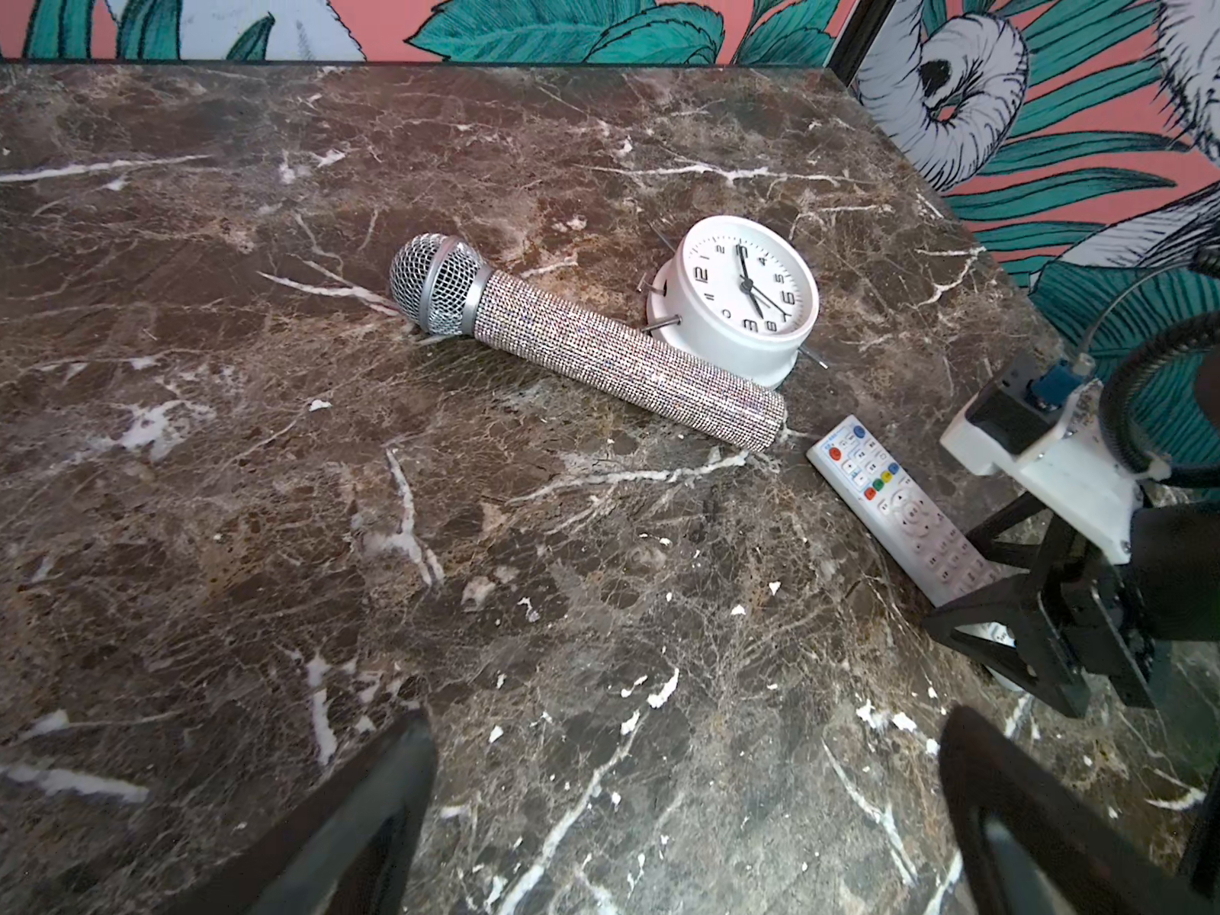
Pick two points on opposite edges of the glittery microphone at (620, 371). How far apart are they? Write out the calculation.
Actual size ≈ 22.9 cm
Endpoints: (393, 261), (771, 444)
Apparent size = √((771 − 393)² + (444 − 261)²) = 420 px
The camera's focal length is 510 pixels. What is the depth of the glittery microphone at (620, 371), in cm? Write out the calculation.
Distance = focal length × actual size / apparent size = 510 × 22.9 / 420 = 27.8 cm
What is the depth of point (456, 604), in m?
0.243
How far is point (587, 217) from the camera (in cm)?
38.9
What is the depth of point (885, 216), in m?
0.539
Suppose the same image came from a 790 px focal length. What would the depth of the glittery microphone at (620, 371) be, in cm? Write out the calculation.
Distance = focal length × actual size / apparent size = 790 × 22.9 / 420 = 43.1 cm
